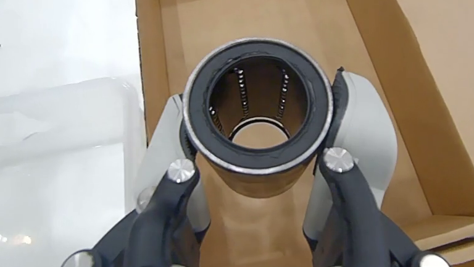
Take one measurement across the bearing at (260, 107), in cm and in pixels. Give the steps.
Physical size ≈ 5.2 cm
Endpoints: (210, 163), (308, 55)
Size in the image = √((308 − 210)² + (163 − 55)²) = 146 px
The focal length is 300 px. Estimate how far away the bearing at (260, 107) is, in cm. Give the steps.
Depth = focal length × physical size ÷ size in the image = 300 × 5.2 ÷ 146 = 10.7 cm
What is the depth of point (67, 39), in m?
0.313
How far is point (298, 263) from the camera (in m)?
0.224
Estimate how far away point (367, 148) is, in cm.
9.7
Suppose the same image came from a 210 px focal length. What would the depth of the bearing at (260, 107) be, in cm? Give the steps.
Depth = focal length × physical size ÷ size in the image = 210 × 5.2 ÷ 146 = 7.5 cm
